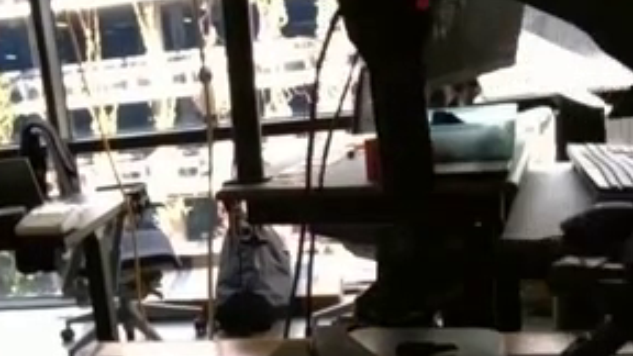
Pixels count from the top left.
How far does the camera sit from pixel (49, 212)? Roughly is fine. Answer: 82 in or so.
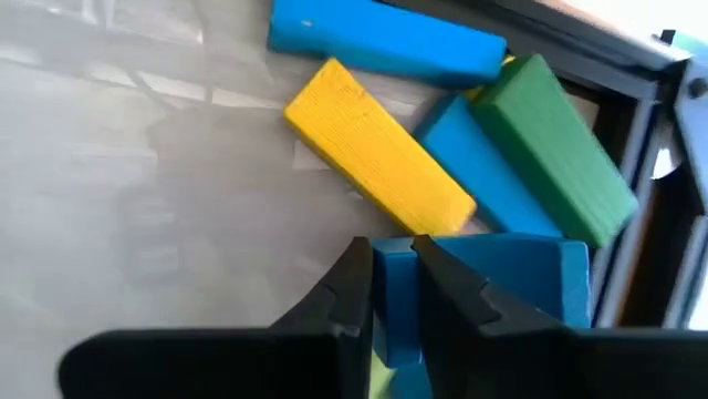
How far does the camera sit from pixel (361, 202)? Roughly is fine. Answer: 5 in or so.
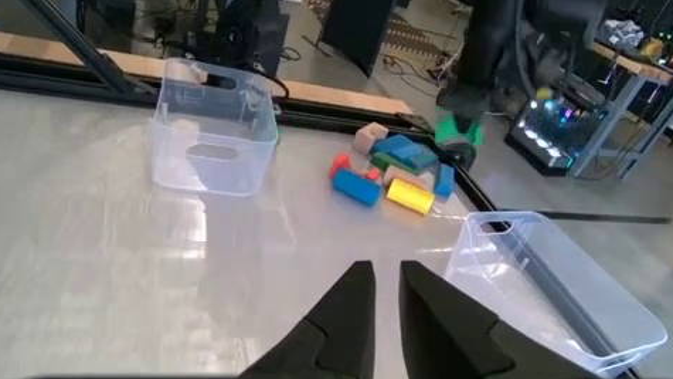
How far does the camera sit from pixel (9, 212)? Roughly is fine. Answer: 17 in or so.
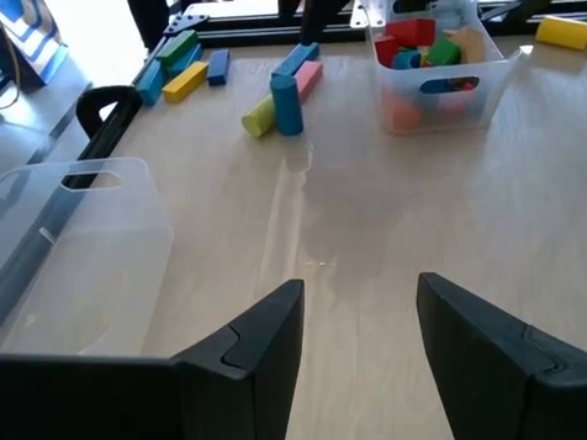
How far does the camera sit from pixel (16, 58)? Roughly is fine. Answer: 92 in or so.
